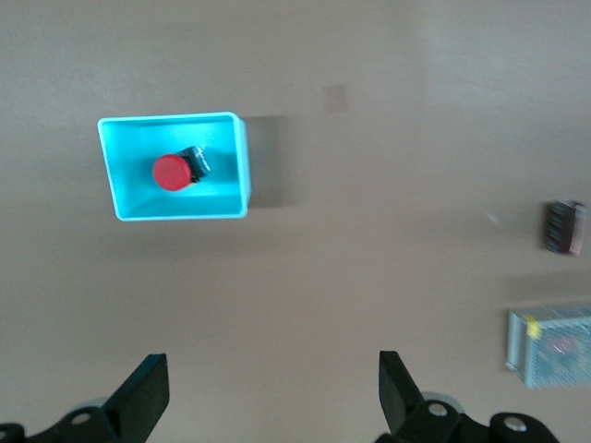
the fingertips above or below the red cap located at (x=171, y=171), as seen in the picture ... below
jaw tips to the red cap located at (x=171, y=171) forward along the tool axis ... 21.2 centimeters
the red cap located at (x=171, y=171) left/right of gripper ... left
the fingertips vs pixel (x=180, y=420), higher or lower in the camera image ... higher
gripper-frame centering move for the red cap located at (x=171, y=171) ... left 12.1 centimeters, up 10.0 centimeters
